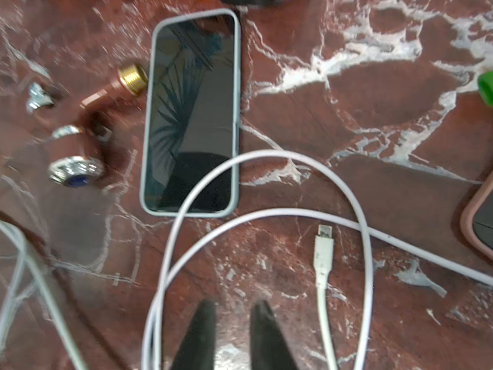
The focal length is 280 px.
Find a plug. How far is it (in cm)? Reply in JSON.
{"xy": [323, 243], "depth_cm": 17.5}
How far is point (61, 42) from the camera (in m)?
0.28
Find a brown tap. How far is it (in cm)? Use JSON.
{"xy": [75, 149], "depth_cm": 20.8}
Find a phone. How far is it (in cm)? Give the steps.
Location: (195, 69)
Edge pixels: (187, 194), (199, 12)
Size in pixels = sqrt((199 - 187)**2 + (194 - 12)**2) = 182 px
True size ~ 13.8 cm
Depth = focal length * true size / size in pixels = 280 * 13.8 / 182 = 21.2 cm
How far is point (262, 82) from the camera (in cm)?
21.5
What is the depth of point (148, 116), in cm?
22.5
